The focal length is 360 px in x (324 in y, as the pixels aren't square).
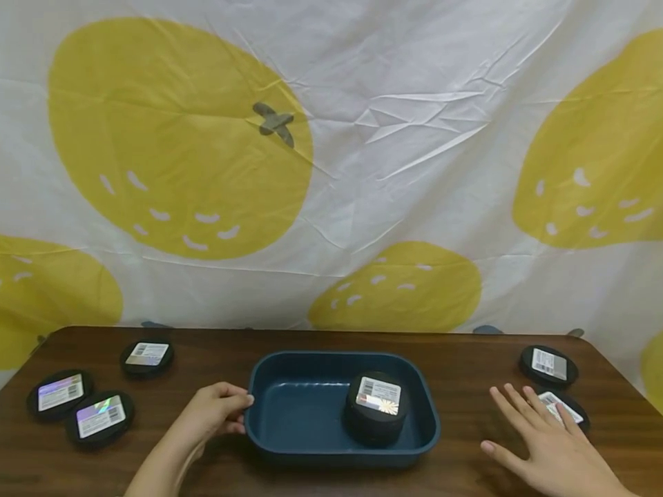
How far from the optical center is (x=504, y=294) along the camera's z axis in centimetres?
64.2

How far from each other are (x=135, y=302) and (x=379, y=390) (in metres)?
0.43

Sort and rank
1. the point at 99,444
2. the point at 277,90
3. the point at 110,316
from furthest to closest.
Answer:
the point at 110,316 → the point at 99,444 → the point at 277,90

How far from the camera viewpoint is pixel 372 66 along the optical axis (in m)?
0.40

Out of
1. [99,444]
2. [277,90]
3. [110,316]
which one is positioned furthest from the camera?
[110,316]

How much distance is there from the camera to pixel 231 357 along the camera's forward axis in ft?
2.00

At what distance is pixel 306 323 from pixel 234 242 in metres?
0.24

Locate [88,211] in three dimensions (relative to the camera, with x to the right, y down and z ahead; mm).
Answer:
(-341, -58, 474)

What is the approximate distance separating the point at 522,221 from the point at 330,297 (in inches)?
12.59

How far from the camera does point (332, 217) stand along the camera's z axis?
1.615ft

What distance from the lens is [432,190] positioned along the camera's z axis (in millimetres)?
487

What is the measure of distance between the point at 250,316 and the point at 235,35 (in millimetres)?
462

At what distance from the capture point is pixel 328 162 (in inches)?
17.65

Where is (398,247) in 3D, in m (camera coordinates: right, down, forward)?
(0.100, -0.001, 0.542)

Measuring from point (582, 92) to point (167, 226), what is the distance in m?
0.56

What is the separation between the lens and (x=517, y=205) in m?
0.54

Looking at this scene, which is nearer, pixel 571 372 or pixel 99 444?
pixel 99 444

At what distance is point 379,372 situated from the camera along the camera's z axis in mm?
522

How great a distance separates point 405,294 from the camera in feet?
2.01

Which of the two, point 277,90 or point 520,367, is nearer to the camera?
point 277,90

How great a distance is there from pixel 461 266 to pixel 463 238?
0.184 feet

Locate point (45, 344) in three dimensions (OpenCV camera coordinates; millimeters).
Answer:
(-498, 184, 581)

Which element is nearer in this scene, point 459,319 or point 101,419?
point 101,419
